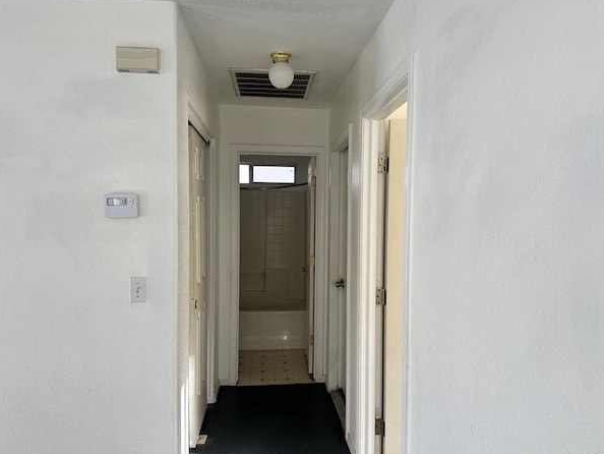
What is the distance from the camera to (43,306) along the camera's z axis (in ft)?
5.60

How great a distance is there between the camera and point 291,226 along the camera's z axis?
17.3 ft

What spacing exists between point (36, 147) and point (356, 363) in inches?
73.0

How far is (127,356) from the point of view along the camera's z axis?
1.75 metres

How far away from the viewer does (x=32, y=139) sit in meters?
1.68

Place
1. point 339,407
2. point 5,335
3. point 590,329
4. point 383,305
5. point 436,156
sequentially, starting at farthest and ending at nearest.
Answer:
point 339,407, point 383,305, point 5,335, point 436,156, point 590,329

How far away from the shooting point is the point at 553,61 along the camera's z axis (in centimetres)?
76

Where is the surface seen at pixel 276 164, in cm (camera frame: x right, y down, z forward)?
(-36, -86, 581)

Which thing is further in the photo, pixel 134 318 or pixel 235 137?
pixel 235 137

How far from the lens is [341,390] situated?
3.21 meters

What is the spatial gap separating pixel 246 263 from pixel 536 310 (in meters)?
4.59

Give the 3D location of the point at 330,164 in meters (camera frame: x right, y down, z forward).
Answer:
(0.23, -0.49, 3.30)

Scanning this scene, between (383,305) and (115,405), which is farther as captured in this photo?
(383,305)

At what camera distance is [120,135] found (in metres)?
1.72

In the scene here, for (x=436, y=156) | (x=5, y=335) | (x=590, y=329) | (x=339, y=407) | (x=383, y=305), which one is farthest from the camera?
(x=339, y=407)

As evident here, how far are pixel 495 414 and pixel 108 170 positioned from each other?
1.58 meters

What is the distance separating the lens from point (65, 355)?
67.9 inches

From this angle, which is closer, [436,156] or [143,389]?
[436,156]

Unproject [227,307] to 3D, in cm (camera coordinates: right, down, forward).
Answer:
(-59, 64, 336)

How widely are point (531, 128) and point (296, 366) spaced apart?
11.0ft

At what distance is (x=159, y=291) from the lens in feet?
5.74

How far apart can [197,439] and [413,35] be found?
2.45 metres

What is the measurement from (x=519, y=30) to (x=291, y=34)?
1362mm
